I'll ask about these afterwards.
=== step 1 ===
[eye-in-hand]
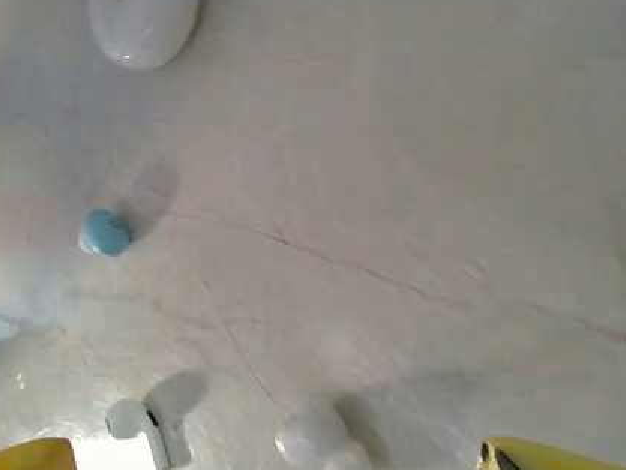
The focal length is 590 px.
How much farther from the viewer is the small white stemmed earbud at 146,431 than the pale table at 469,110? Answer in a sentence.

Depth difference is 3.1 in.

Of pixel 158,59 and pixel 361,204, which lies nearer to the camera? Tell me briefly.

Pixel 361,204, it seems.

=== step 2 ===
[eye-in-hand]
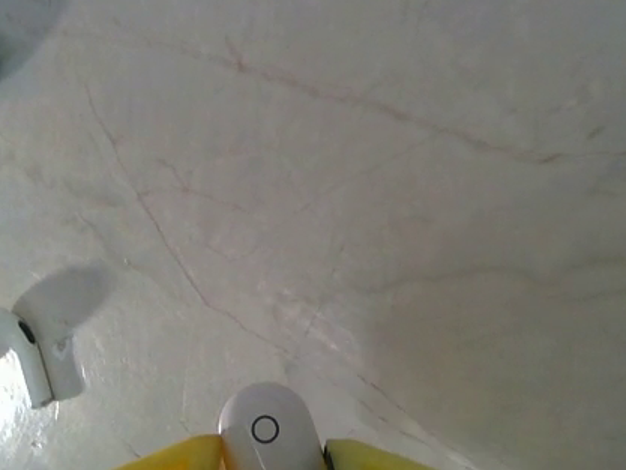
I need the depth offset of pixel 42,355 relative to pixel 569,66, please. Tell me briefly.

2.7 in, approximately.

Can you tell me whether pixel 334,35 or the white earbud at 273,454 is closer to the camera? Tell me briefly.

Looks like the white earbud at 273,454.

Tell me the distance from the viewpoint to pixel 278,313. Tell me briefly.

4.8 in, roughly.

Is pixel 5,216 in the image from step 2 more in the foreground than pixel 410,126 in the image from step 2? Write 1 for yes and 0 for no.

0

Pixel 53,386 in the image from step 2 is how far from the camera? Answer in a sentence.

The camera is 6.3 in from pixel 53,386 in the image from step 2.

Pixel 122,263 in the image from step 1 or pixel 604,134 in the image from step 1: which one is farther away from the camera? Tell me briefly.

Pixel 122,263 in the image from step 1, I'd say.

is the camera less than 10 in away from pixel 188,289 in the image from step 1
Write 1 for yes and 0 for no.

1

